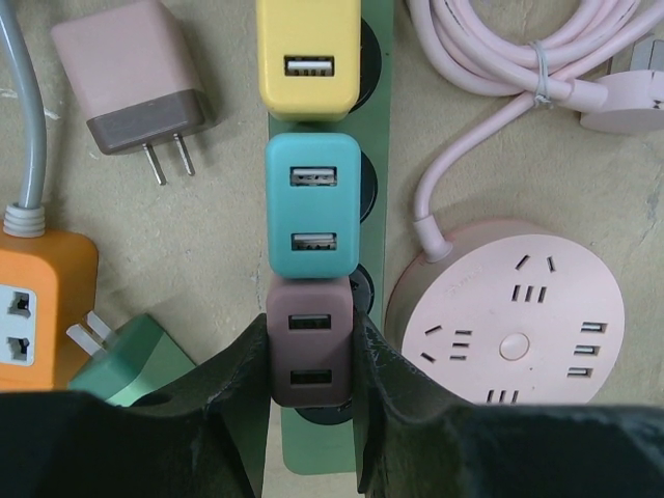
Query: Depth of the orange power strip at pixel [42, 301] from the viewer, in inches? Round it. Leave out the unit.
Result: 6
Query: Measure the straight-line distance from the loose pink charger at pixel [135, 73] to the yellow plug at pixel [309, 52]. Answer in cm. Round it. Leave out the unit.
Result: 8
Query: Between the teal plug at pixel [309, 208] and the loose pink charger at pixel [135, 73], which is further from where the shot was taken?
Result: loose pink charger
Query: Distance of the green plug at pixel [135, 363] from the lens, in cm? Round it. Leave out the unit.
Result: 16
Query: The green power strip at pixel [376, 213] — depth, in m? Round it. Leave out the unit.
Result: 0.16
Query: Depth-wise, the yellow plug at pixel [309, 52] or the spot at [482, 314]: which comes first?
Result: yellow plug at pixel [309, 52]
